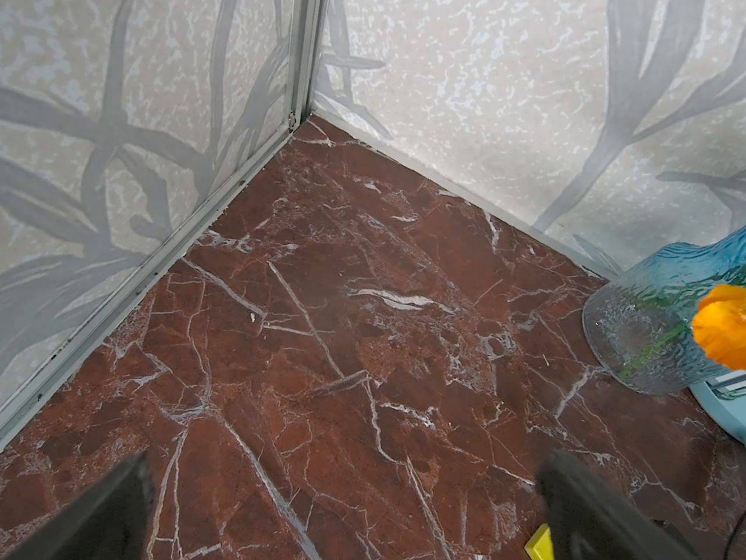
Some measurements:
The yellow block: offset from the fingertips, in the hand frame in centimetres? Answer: 16.0 centimetres to the right, then 27.4 centimetres down, then 12.8 centimetres forward
